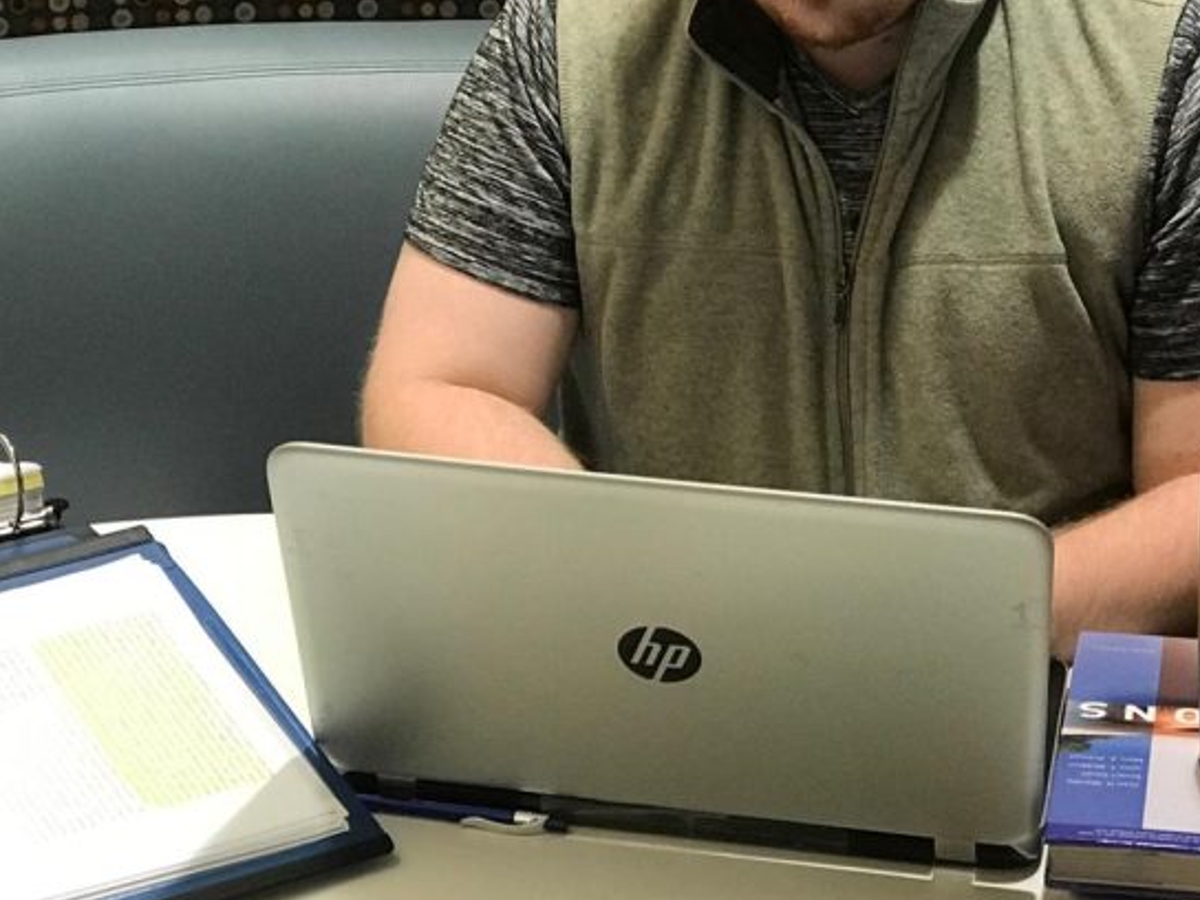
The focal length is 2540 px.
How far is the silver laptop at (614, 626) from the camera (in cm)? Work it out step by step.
Endpoints: (292, 621), (1053, 700)
Actual span ≈ 35.6 cm
Apparent span = √((1053 − 292)² + (700 − 621)²) = 765 px
Distance from the camera = focal length × actual span / apparent span = 2540 × 35.6 / 765 = 118.2 cm
